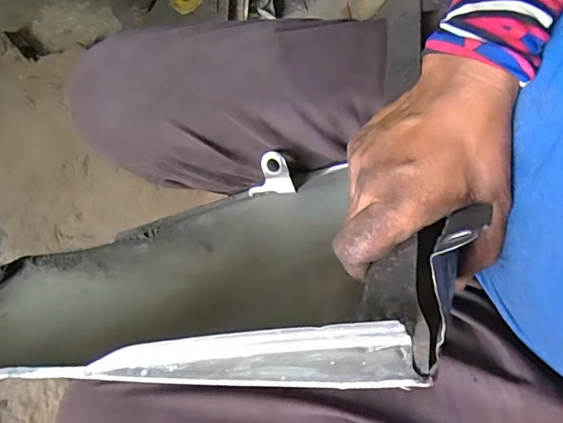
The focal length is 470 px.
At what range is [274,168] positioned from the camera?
35.8cm

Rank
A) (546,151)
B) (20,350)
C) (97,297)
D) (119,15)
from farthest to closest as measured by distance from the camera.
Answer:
1. (119,15)
2. (97,297)
3. (20,350)
4. (546,151)

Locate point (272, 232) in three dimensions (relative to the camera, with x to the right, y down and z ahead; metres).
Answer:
(-0.007, 0.016, 0.391)

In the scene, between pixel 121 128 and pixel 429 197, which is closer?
pixel 429 197

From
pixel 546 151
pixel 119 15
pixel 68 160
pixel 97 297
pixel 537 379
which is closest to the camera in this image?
pixel 546 151

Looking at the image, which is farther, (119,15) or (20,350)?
(119,15)

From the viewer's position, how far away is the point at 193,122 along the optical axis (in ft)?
1.121

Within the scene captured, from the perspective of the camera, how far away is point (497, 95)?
25.0cm

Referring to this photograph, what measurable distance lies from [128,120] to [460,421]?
0.959 feet

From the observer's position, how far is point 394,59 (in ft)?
1.168

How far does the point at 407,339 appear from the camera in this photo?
8.91 inches

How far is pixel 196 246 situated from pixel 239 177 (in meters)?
0.068

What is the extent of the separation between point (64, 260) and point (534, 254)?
1.125ft

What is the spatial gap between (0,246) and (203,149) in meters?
0.601

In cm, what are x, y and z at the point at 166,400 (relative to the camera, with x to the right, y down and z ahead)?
(-6.5, 10.6, 28.3)

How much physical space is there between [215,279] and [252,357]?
0.118 metres

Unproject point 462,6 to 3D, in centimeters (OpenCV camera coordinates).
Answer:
(10.7, -12.1, 26.6)

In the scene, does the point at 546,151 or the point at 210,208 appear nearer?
the point at 546,151

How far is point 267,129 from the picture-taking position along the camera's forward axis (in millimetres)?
351

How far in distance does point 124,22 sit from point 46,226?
422 millimetres

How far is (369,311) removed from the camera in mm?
250

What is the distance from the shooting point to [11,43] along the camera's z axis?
2.801 feet

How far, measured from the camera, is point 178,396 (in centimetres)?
28.3
